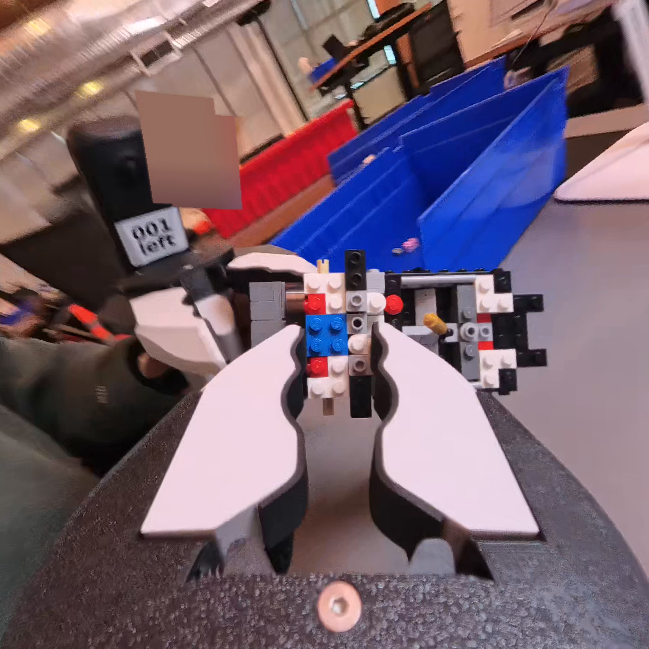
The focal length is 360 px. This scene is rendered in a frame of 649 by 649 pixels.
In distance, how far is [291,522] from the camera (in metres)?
0.071

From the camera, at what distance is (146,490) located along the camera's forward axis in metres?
0.068

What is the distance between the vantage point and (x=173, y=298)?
0.188 m

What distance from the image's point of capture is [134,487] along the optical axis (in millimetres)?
69

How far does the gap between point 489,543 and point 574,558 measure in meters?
0.013

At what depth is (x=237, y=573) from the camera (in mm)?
54

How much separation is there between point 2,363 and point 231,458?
1.342 feet

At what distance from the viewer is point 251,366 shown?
4.09 inches

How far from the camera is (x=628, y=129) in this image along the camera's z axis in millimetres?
425

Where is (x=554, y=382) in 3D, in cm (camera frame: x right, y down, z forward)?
(13.9, 3.7, 21.1)

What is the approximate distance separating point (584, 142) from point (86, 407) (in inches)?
25.72

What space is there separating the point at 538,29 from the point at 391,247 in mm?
247

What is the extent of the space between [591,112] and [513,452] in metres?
2.716

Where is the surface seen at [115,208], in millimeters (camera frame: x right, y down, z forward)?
(-121, -65, 223)

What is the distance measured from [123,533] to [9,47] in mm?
6176

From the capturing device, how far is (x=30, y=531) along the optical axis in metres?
0.228

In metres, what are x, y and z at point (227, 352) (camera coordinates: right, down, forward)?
(-0.057, 0.019, 0.217)

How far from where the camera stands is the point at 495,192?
1.006 ft
